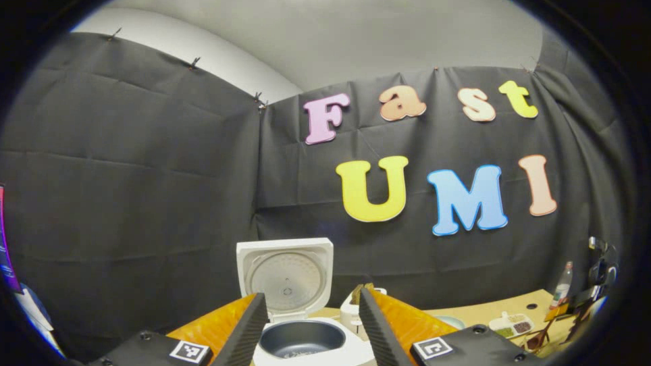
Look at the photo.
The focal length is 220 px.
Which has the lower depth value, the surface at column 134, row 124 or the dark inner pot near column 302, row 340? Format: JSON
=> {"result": "dark inner pot near column 302, row 340"}
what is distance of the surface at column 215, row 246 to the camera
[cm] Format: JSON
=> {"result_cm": 94.1}
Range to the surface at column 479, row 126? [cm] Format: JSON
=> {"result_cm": 84.3}
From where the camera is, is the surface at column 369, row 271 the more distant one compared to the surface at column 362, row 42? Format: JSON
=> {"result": false}
